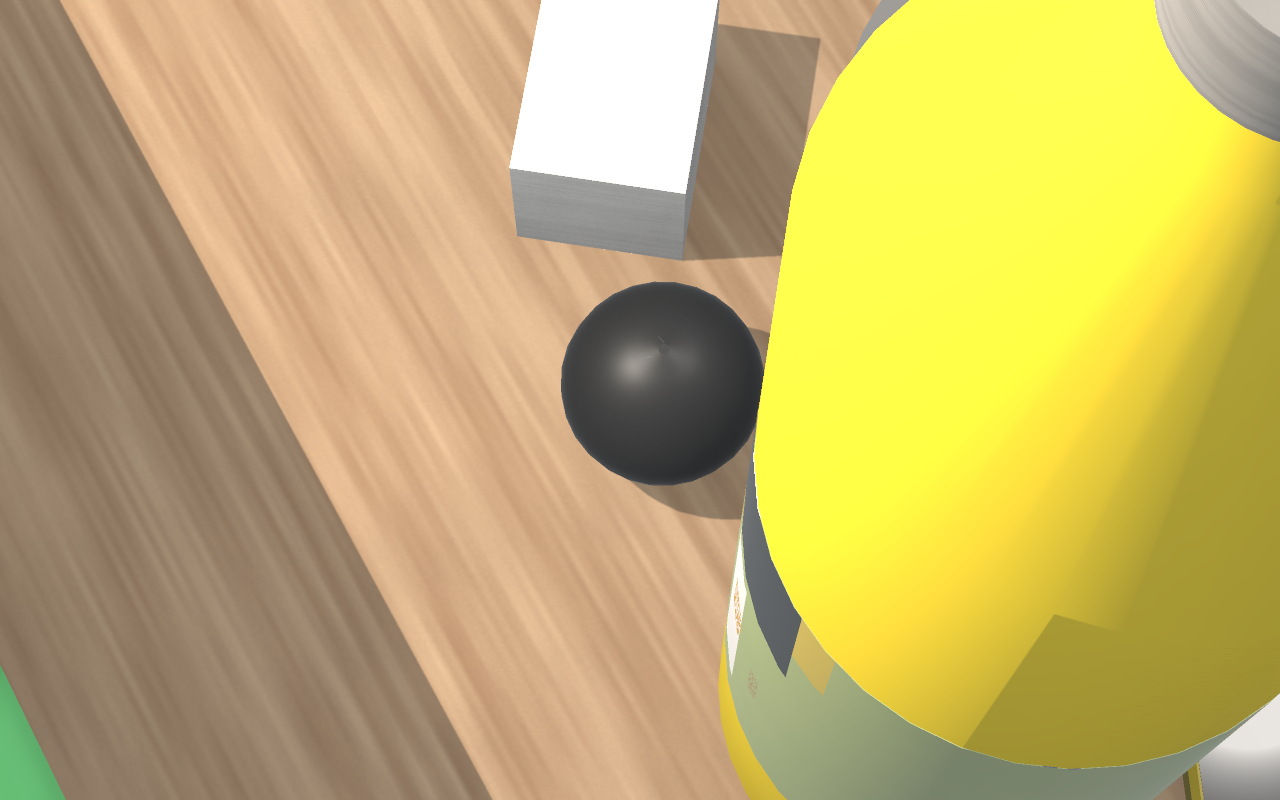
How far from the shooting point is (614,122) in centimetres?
49.8

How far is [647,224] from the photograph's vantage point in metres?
0.511

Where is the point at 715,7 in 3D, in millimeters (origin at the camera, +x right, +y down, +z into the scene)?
(16, -82, 507)

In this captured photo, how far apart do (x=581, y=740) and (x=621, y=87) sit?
5.25 inches

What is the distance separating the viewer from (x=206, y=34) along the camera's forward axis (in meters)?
0.544

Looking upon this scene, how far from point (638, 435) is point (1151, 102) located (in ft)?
0.863

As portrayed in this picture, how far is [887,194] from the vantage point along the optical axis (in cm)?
26.0

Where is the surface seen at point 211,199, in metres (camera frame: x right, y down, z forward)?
(-0.093, -0.044, 0.532)

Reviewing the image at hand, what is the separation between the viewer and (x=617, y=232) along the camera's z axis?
51.8cm

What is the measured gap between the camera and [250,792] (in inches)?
19.29

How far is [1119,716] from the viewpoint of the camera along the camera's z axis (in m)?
0.302

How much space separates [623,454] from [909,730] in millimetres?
151

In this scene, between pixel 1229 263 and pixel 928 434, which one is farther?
pixel 928 434

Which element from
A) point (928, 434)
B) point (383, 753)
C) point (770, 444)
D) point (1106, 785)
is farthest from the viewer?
point (383, 753)

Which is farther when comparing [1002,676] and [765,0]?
[765,0]

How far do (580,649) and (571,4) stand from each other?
0.438 feet

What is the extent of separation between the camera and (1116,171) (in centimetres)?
22.9

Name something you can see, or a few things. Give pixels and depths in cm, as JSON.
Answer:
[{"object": "block", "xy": [614, 123], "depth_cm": 49.8}]
